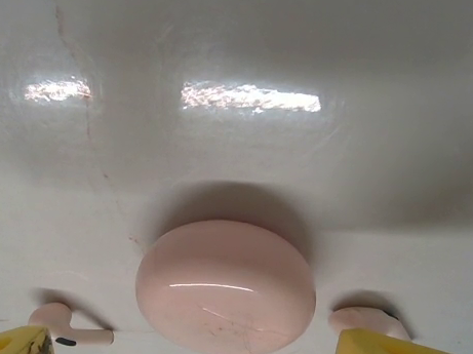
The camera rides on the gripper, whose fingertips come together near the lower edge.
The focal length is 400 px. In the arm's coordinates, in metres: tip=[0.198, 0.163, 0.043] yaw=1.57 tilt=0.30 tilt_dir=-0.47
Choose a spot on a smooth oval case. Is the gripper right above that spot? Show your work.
Smooth oval case: at (224, 286)
Going straight down, the gripper lands at: (200, 304)
Gap right in the image ≈ 0.005 m
Gap up in the image ≈ 0.009 m
Image right, in the arm's axes = (cos(yaw), sin(yaw)) = (cos(1.57), sin(1.57)) = (0.001, 1.000)
Image up, in the arm's axes = (-sin(yaw), cos(yaw)) = (-1.000, 0.001)
Move = gap right · image right + gap up · image up = 0.005 · (0.001, 1.000) + 0.009 · (-1.000, 0.001) = (-0.009, 0.005) m
Target = tip + move = (0.198, 0.163) + (-0.009, 0.005) = (0.189, 0.168) m
Length of the move = √((-0.009)² + 0.005²) = 0.010 m
Lined up (within 0.02 m)? 0.010 < 0.02, so yes
